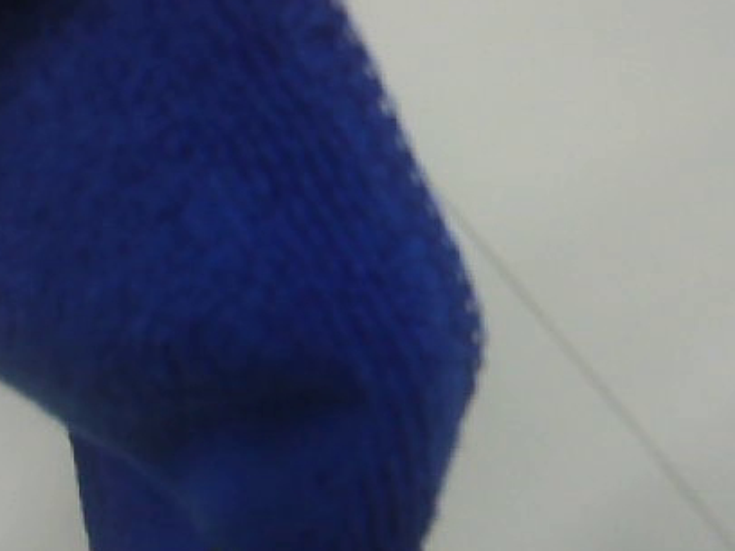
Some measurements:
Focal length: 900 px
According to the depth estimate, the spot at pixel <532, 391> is 46.6cm from the camera.
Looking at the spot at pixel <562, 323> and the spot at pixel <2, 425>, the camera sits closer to the spot at pixel <2, 425>.
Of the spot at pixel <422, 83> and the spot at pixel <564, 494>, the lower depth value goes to the spot at pixel <564, 494>.
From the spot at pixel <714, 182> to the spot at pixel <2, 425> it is 41.2cm.
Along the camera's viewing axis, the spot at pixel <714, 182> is 54.4cm out.
